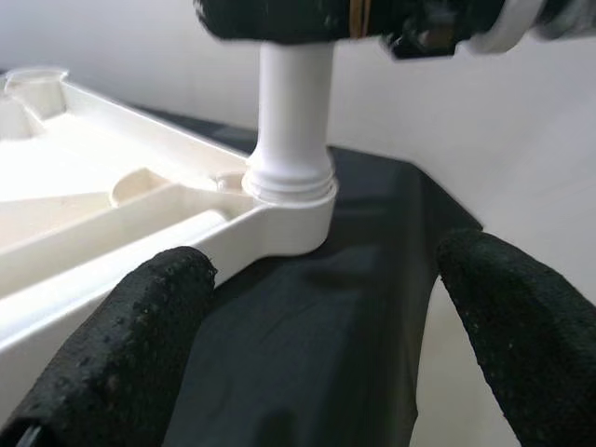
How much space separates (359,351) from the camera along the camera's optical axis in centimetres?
21.7

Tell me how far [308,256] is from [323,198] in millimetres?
47

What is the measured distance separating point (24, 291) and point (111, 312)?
0.456 feet

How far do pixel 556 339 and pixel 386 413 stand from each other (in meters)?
0.168

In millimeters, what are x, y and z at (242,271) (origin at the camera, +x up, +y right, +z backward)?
(-32, -39, -256)

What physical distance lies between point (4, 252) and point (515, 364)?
0.221 m

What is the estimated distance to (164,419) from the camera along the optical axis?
7.1cm

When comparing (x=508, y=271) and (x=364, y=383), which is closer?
(x=508, y=271)

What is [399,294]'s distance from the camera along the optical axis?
0.903 ft

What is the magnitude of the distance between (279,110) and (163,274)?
0.202 m

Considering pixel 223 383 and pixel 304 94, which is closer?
pixel 223 383

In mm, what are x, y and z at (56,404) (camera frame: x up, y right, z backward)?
(-25, -34, -52)

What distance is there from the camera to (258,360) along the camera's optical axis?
197 mm

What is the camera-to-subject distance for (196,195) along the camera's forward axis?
0.861ft

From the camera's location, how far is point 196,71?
546 mm

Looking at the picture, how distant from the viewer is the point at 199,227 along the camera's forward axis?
0.775 ft

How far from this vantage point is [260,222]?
271 mm

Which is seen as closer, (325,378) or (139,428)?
(139,428)

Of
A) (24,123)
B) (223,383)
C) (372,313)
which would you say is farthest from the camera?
(24,123)

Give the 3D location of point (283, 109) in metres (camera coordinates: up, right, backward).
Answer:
(0.078, -0.011, -0.257)

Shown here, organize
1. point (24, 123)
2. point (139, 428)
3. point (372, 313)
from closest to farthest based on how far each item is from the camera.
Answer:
point (139, 428)
point (372, 313)
point (24, 123)

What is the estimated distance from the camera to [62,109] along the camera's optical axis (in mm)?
428
